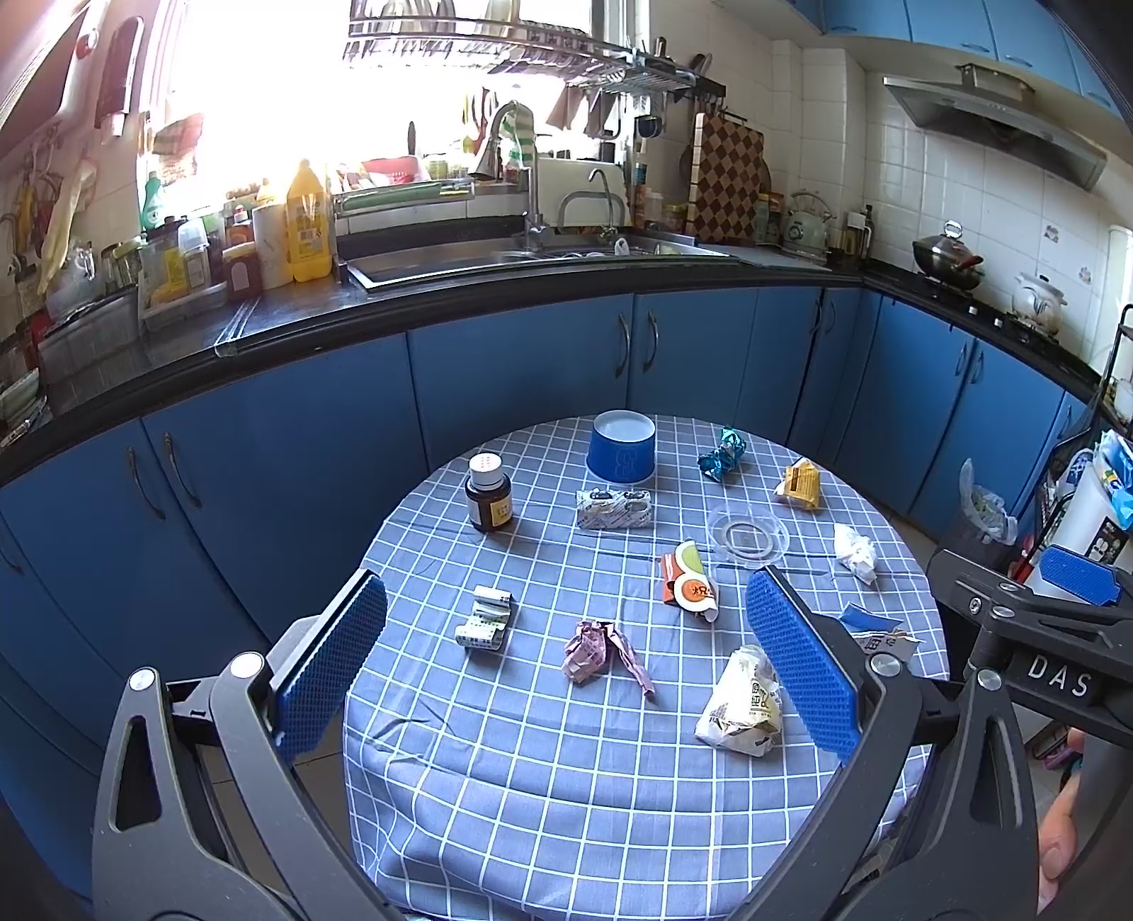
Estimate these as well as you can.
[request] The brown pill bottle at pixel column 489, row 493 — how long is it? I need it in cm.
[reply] 7.8 centimeters
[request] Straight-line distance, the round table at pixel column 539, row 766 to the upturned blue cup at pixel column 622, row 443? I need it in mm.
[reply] 328 millimeters
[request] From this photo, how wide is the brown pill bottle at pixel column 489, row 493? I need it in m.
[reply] 0.043 meters
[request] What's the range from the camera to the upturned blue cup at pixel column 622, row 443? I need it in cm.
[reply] 46.8 centimeters
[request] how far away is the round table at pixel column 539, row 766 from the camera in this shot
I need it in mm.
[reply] 237 millimeters
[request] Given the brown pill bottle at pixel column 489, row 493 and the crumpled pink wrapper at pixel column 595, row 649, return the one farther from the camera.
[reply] the brown pill bottle
